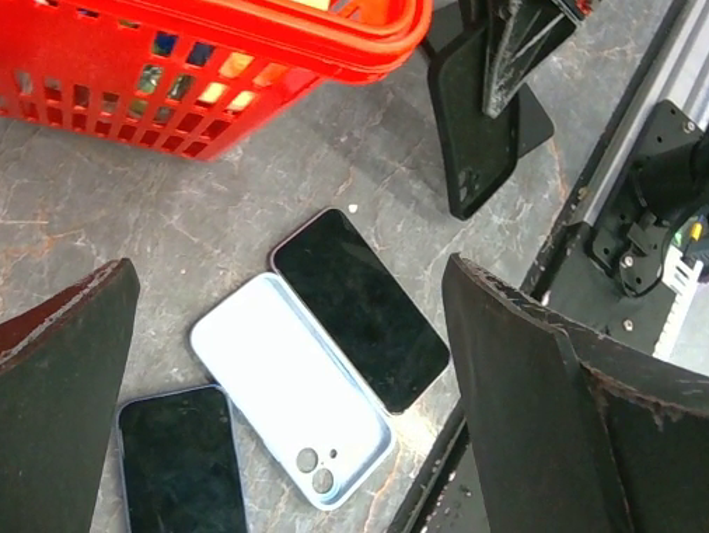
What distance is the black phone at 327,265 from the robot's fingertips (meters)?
0.289
